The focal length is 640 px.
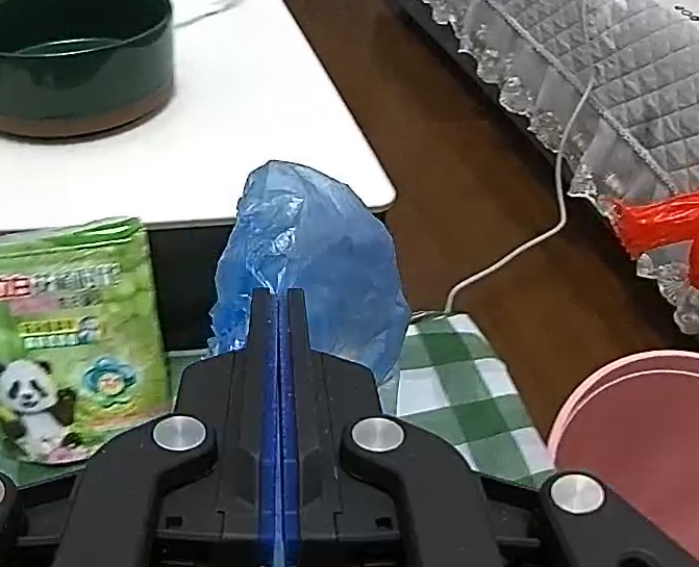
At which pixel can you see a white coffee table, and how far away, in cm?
(236,51), 46.0 cm

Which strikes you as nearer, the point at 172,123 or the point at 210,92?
the point at 172,123

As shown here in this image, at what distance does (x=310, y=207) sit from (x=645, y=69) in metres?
0.81

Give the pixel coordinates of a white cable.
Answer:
[560, 189]

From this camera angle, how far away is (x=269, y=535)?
0.07 m

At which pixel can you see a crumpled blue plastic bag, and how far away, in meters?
(310, 268), 0.135 meters

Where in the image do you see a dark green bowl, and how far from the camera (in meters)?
[66,56], 0.307 meters

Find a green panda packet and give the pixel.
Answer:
[66, 341]

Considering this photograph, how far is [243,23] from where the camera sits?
502 mm

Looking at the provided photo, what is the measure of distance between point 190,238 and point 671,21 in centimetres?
71.3

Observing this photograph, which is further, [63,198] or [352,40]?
[352,40]

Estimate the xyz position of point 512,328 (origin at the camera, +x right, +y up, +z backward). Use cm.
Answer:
(22.3, -6.7, -86.8)

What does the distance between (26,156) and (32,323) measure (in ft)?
0.34

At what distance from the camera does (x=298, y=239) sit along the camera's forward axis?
0.14m

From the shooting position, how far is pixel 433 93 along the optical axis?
1.37m

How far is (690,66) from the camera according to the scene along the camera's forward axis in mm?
698

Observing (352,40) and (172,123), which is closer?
(172,123)

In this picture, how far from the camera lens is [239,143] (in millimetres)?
365

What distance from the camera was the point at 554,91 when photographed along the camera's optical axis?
3.237 feet

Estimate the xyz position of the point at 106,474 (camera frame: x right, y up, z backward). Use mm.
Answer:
(-29, -25, -74)

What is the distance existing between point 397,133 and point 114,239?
0.98 m

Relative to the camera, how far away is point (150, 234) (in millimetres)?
307
